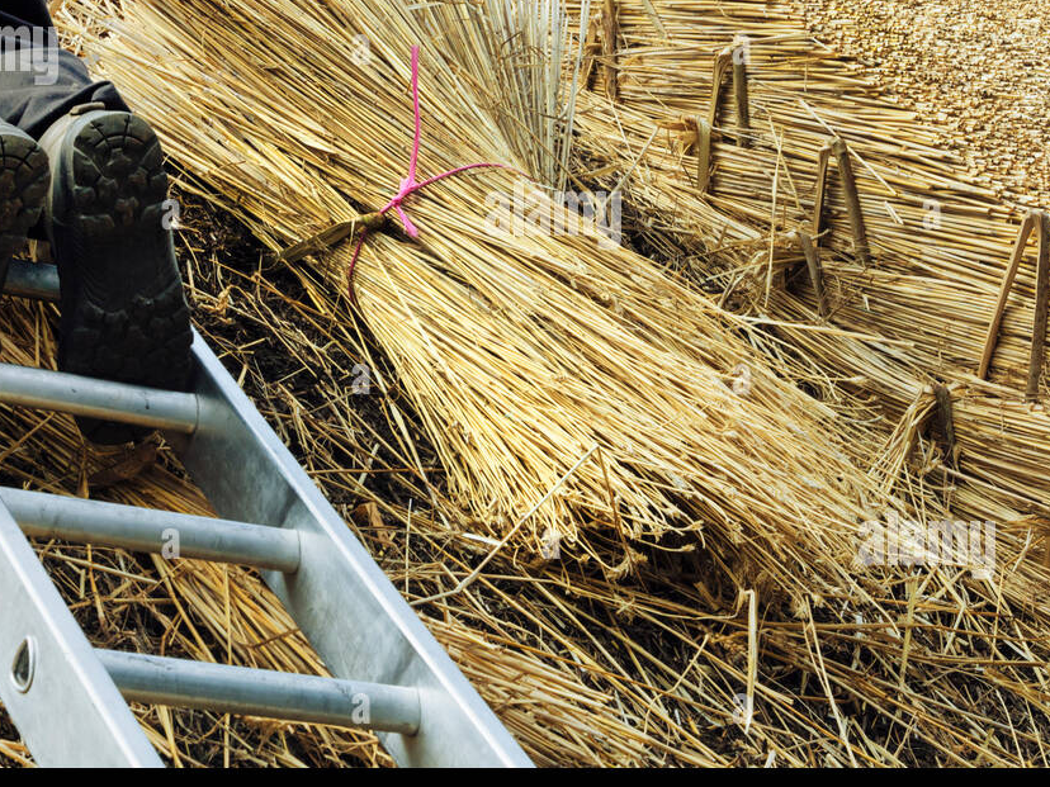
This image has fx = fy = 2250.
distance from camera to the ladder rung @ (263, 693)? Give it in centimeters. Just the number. 182.6
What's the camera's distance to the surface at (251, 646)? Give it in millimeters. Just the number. 2044
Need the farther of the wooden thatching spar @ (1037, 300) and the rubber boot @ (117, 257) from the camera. wooden thatching spar
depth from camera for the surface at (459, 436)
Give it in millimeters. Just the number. 2305
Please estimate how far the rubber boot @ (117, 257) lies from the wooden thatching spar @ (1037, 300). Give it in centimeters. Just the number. 112.1
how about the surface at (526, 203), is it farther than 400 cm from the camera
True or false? false
